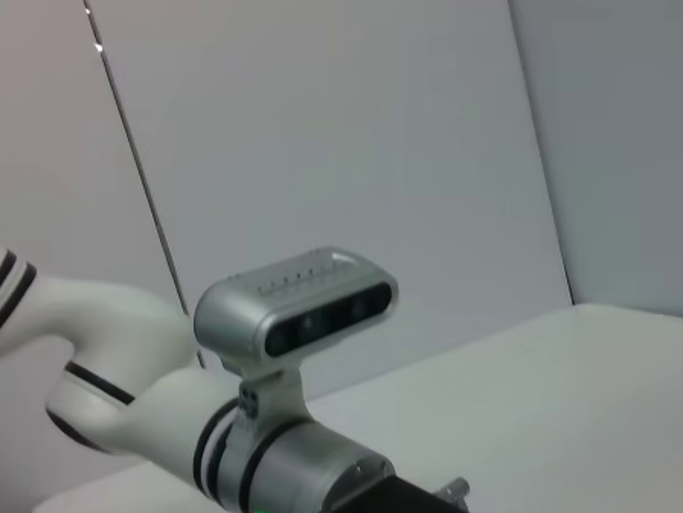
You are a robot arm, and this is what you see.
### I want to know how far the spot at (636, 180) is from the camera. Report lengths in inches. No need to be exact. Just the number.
34

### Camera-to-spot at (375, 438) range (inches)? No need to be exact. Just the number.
30

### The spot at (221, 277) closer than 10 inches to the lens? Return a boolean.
False

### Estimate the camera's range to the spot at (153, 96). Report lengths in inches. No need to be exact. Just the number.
33

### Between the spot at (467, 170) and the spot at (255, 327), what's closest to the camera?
spot at (255, 327)

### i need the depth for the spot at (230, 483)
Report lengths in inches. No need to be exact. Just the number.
18

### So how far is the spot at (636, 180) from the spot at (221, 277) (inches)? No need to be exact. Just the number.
16

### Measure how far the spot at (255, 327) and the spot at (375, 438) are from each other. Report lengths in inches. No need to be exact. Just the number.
15

